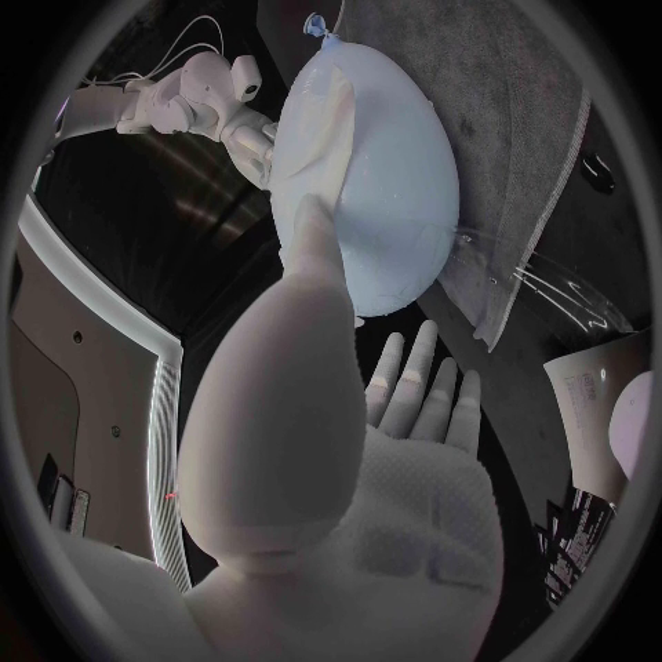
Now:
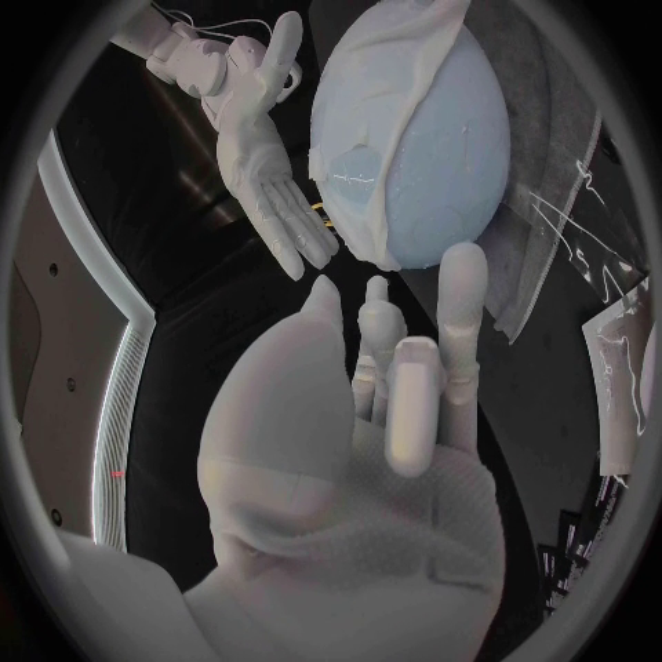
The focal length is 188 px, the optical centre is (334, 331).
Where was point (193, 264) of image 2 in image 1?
[210, 282]
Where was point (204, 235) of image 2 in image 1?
[216, 253]
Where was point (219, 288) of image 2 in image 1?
[239, 300]
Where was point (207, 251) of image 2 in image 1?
[221, 267]
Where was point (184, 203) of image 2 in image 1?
[191, 231]
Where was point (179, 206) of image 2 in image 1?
[187, 234]
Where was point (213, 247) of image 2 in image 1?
[226, 262]
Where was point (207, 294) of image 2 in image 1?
[228, 307]
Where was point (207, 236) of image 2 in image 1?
[219, 254]
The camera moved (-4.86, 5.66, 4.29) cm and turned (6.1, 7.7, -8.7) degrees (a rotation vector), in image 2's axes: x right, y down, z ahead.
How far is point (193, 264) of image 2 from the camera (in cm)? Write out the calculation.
Same point in image 1: (210, 282)
Lens distortion: too large to triangulate
Estimated depth ≈ 105.3 cm
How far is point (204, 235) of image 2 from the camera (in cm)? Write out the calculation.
Same point in image 1: (216, 253)
Lens distortion: too large to triangulate
Estimated depth ≈ 98.0 cm
